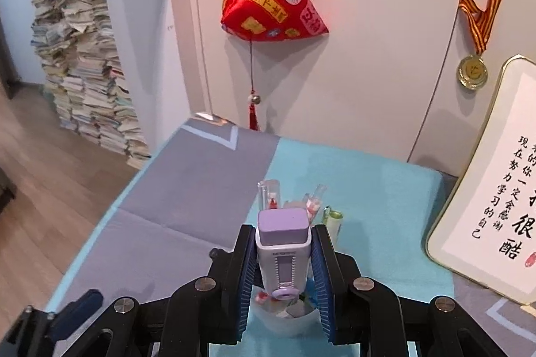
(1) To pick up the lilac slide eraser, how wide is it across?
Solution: Around 2.0 centimetres, I'd say.
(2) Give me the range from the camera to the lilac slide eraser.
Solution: It's roughly 10.7 centimetres from the lens.
